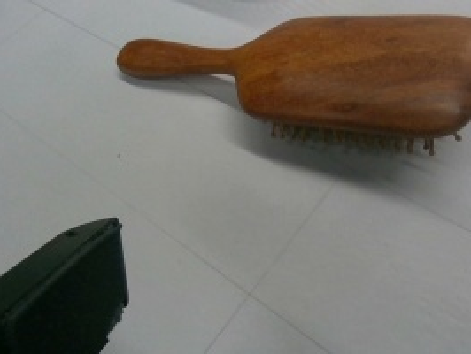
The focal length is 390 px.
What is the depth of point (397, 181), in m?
0.218
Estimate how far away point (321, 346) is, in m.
0.184
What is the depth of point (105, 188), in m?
0.240
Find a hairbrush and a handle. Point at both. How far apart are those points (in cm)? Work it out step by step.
Hairbrush: at (358, 80), depth: about 19.0 cm
Handle: at (151, 57), depth: about 26.1 cm
Difference in the image plane: about 13.2 cm
Depth difference = 26.1 - 19.0 = 7.1 cm
Total distance = sqrt(difference in the image plane^2 + depth difference^2) = sqrt(13.2^2 + 7.1^2) = 15.0 cm
